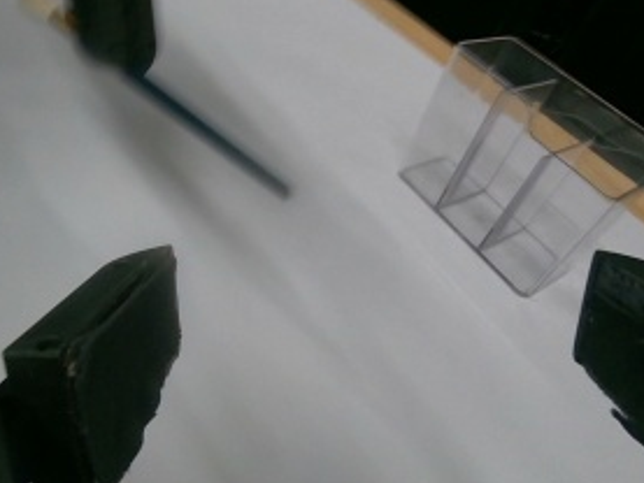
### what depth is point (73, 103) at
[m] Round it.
About 0.33 meters from the camera.

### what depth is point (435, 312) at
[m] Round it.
About 0.29 meters from the camera.

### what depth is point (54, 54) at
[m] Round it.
About 0.36 meters from the camera.

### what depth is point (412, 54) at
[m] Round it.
About 0.52 meters from the camera.

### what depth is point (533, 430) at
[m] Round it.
About 0.25 meters from the camera.

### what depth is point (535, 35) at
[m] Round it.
About 1.68 meters from the camera.

